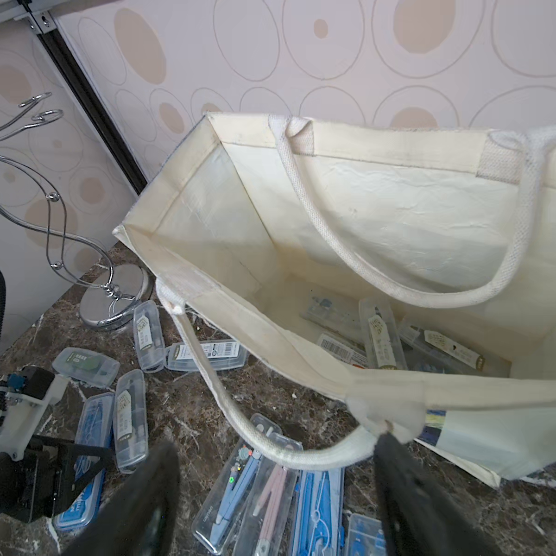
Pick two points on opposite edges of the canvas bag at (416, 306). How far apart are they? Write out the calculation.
True span ~ 19.2 cm
Opposite edges: (411, 439), (423, 130)
Span in pixels = sqrt((423 - 411)**2 + (439 - 130)**2) = 309 px
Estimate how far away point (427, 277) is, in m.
0.33
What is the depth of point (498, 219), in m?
0.23
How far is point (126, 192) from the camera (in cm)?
80.8
